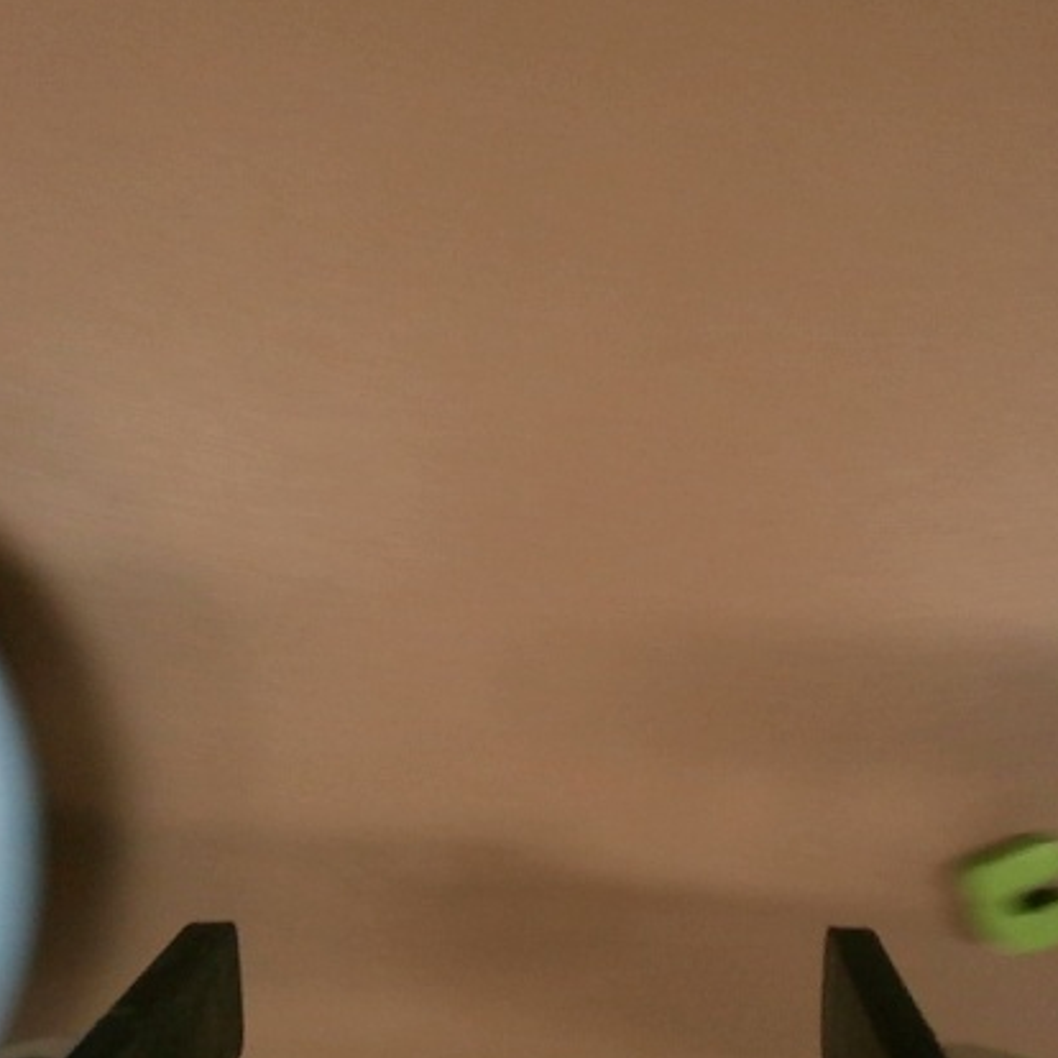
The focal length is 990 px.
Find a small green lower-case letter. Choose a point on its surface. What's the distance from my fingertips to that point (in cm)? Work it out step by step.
Where the fingertips would meet: pixel (531, 983), depth ≈ 16.4 cm
Small green lower-case letter: pixel (1020, 905), depth ≈ 23.3 cm
Forward = object depth − fingertip depth = 23.3 − 16.4 = 6.9 cm
Right of the fingertips ≈ 11.2 cm
Down from the fingertips ≈ 0.8 cm
Distance = √(forward² + right² + down²) = √(6.9² + 11.2² + 0.8²) = 13.2 cm
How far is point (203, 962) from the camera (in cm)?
13.7
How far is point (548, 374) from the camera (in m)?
0.233
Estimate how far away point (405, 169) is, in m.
0.232
